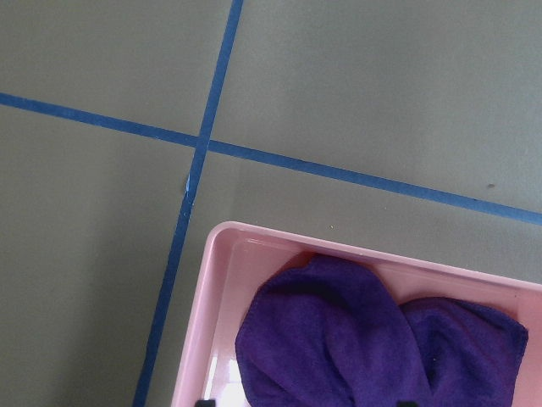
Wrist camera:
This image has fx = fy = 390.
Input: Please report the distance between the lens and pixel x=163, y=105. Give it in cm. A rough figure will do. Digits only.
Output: 35
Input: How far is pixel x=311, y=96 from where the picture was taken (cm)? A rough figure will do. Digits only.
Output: 36
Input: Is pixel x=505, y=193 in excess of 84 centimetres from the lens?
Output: No.
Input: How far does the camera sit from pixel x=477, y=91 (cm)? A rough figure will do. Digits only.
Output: 37
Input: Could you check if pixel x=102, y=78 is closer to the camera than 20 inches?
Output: Yes.
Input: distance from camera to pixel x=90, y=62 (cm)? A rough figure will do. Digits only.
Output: 35
